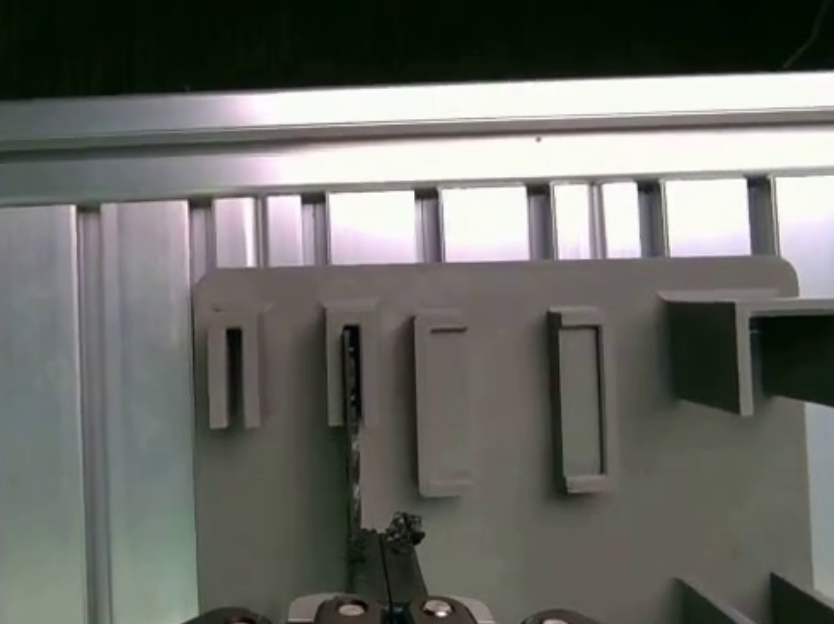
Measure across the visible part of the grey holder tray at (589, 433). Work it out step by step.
Real span ≈ 20.8 cm
Edge pixels: (197, 471), (806, 460)
Apparent span = √((806 − 197)² + (471 − 460)²) = 609 px
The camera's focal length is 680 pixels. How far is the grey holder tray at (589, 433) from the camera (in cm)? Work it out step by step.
Depth = focal length × real span ÷ apparent span = 680 × 20.8 ÷ 609 = 23.2 cm
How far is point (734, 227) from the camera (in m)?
0.238
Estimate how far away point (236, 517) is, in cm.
22.7
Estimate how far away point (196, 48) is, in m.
1.034
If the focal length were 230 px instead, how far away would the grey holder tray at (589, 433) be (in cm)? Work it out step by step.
Depth = focal length × real span ÷ apparent span = 230 × 20.8 ÷ 609 = 7.9 cm
